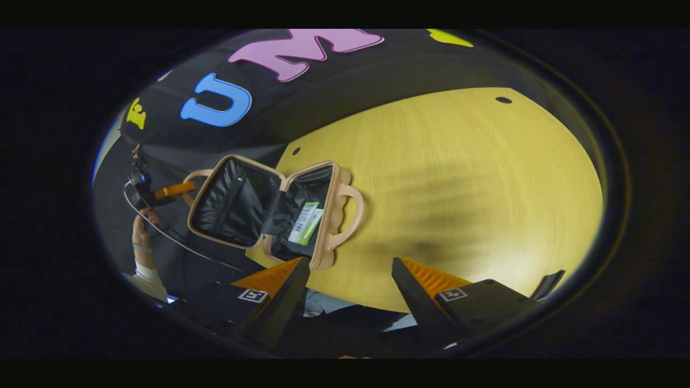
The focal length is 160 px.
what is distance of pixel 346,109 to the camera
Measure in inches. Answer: approx. 21.3 in
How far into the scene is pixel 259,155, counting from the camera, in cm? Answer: approx. 73.2 cm
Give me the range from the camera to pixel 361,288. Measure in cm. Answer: approx. 29.2 cm
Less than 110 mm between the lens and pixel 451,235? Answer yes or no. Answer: no
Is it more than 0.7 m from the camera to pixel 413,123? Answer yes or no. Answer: no
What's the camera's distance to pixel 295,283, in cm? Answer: approx. 10.4 cm
